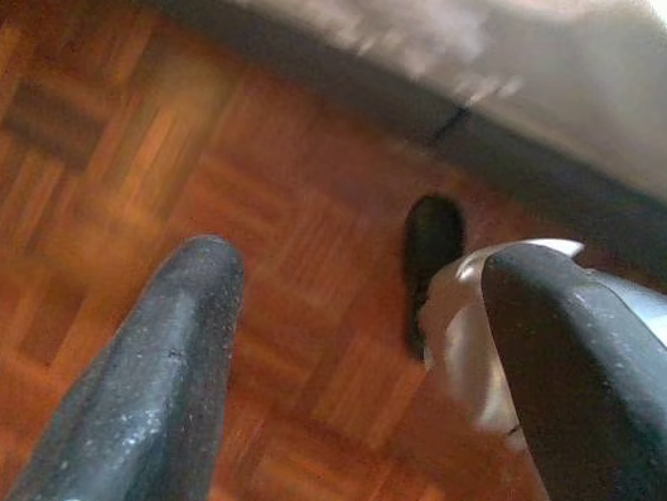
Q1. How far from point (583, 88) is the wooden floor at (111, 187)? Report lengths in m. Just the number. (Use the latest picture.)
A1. 0.615

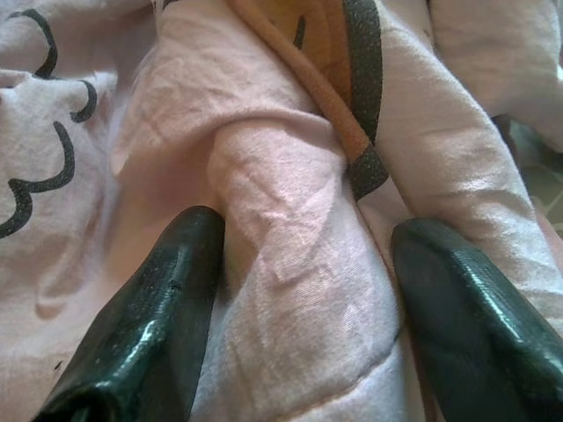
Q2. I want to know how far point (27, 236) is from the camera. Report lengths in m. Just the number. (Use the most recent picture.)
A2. 0.109

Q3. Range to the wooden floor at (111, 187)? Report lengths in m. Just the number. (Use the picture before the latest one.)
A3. 0.702

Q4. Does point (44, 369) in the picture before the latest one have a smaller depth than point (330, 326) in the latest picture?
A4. No.

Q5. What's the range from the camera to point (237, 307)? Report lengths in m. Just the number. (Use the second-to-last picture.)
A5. 0.097

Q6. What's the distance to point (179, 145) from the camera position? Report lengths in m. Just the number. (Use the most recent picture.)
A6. 0.095

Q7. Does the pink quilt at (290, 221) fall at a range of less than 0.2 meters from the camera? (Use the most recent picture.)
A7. Yes.

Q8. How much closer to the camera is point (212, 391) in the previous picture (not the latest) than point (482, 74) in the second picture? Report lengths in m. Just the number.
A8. 0.048

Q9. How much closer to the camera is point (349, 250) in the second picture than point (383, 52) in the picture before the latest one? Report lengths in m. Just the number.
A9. 0.287

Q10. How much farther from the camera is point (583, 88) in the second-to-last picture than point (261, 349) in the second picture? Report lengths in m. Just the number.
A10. 0.214

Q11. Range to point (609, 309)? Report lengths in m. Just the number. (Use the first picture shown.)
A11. 0.071

